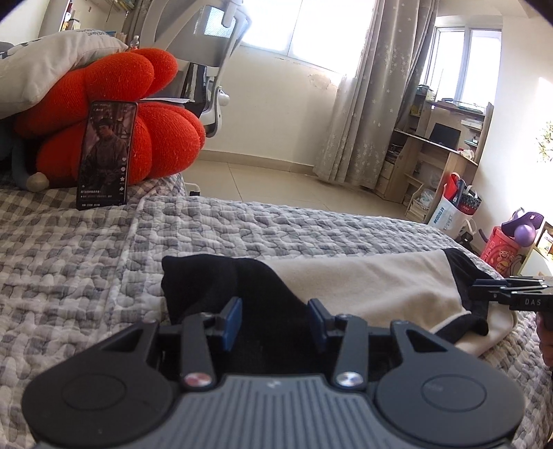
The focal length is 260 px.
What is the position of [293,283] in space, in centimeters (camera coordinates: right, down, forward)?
(1.5, 3.0, 18.7)

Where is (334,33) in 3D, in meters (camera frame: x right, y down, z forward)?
(0.566, -1.941, 1.749)

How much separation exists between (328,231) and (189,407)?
0.339m

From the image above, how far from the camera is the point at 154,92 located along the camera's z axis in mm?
421

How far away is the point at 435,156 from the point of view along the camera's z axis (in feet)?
6.587

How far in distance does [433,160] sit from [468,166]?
1.411 ft

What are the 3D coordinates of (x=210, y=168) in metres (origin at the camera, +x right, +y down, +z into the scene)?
(-0.488, -0.590, 1.931)

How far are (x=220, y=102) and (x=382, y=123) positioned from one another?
1.740 meters

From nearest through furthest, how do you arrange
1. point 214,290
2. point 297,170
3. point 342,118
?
point 214,290 < point 342,118 < point 297,170

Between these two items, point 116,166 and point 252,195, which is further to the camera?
point 252,195

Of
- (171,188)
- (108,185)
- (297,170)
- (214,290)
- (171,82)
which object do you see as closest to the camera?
(214,290)

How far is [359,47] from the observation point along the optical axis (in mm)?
1670

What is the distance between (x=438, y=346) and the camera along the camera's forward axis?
0.067 meters

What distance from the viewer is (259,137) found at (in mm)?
2169

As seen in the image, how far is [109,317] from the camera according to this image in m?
0.155

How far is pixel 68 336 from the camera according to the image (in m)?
0.134

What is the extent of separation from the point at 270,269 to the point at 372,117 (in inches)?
93.52

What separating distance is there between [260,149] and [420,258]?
2.151m

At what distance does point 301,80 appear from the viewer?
1.975m

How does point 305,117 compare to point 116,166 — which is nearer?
point 116,166

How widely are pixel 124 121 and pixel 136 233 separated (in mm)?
179

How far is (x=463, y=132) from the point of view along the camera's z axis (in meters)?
1.730

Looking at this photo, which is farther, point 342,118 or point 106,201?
point 342,118
